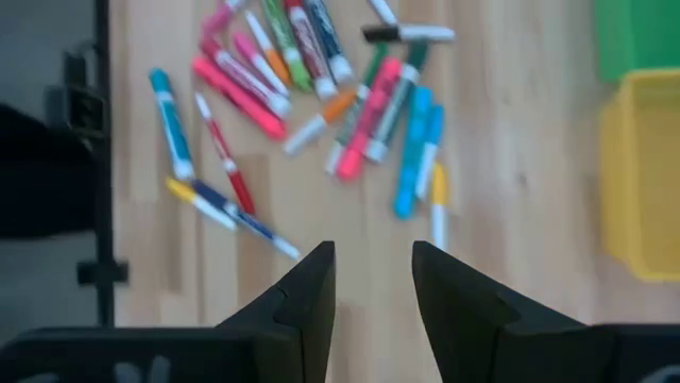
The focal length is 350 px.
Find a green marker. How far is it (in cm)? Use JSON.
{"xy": [345, 132], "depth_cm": 33.1}
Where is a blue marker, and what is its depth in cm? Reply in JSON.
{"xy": [159, 79], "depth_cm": 35.9}
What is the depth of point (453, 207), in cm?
32.0
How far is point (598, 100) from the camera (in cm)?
30.7
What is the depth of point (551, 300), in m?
0.303
